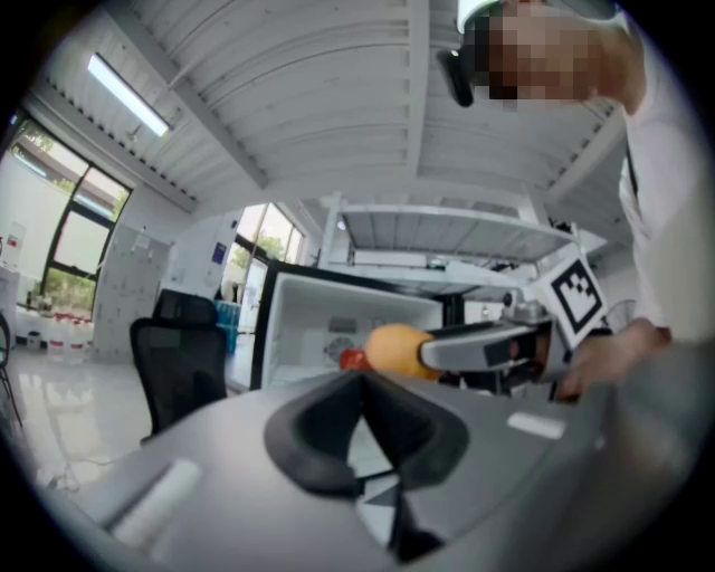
The distance between the lens and pixel (458, 228) is 104.3 cm.
The camera's distance to the fruit @ (394, 349) comes out to 14.7 cm.
From the lens, pixel (284, 253) is about 558.4 cm away.
The z-distance from the camera to pixel (298, 384) is 7.6 cm.
